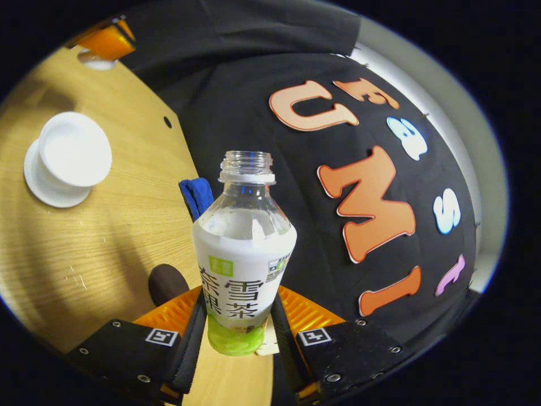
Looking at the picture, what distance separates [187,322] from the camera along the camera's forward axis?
73mm

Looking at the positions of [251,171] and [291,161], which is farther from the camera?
[291,161]

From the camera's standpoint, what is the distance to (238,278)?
7.4 cm

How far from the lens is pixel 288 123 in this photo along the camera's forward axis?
22.12 inches

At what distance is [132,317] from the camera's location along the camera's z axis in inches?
3.83

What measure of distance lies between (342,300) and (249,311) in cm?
52.5

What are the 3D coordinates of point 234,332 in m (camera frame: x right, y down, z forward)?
(-0.020, 0.103, 0.094)

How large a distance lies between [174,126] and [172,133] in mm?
109

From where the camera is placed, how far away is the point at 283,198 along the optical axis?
0.528m

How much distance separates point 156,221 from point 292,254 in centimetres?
38.5

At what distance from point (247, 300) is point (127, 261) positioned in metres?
0.151

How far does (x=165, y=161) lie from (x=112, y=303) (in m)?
0.387

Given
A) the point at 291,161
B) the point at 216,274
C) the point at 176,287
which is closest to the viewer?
the point at 216,274

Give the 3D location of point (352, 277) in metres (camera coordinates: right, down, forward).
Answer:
(0.263, 0.251, 0.470)

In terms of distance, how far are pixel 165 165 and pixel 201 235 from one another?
38.6 cm

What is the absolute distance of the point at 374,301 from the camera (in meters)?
0.440

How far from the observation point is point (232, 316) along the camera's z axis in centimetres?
8.6

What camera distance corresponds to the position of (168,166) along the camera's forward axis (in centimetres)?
38.0

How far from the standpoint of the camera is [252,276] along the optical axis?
75 millimetres

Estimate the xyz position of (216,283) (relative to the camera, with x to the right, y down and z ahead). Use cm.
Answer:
(-2.6, 4.6, 7.9)

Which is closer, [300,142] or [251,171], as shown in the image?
[251,171]

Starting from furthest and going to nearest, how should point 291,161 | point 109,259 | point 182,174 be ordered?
point 291,161, point 182,174, point 109,259

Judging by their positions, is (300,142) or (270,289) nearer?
(270,289)
